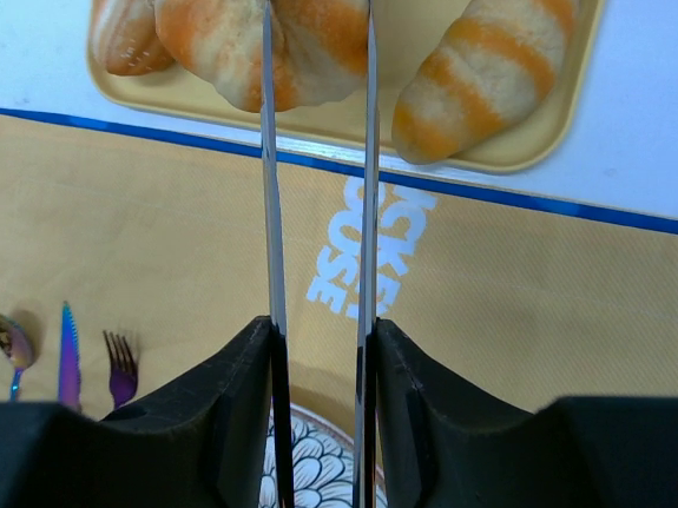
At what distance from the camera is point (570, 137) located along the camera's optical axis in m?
0.257

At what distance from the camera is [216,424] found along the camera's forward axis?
75mm

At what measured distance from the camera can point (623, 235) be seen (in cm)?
25.3

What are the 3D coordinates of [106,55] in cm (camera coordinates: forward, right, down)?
(27.2, -13.9, -11.8)

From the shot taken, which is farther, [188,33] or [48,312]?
[48,312]

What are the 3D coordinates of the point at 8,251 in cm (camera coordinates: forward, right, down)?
(34.7, -25.6, -0.2)

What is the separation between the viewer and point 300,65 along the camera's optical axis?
20.2cm

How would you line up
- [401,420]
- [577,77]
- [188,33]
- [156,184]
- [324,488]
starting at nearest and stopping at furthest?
1. [401,420]
2. [188,33]
3. [577,77]
4. [324,488]
5. [156,184]

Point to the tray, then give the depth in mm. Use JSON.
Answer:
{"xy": [504, 158], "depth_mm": 262}

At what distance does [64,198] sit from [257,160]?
0.507 feet

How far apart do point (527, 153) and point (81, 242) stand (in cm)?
30.4

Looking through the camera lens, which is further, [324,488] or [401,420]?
[324,488]

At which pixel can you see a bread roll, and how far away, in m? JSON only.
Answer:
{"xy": [315, 28], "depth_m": 0.192}

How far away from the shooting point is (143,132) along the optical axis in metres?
0.314

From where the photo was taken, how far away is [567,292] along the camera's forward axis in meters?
0.261

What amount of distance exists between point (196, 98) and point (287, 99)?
0.114 metres

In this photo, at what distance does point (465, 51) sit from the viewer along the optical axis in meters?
0.228

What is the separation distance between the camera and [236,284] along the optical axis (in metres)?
0.305

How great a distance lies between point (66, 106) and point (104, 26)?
0.091 m
